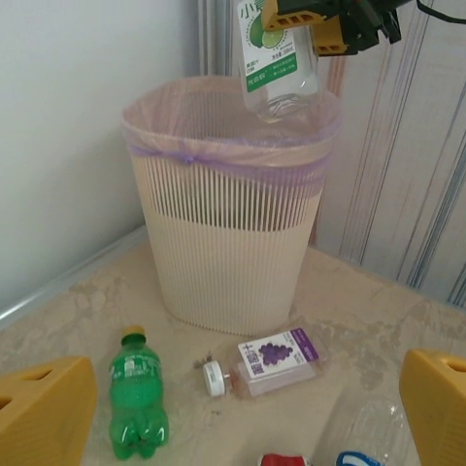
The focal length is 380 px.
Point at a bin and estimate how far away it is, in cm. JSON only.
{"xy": [227, 252], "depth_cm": 44.7}
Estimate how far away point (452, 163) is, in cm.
57.6
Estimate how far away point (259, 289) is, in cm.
48.6
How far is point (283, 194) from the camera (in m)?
0.393
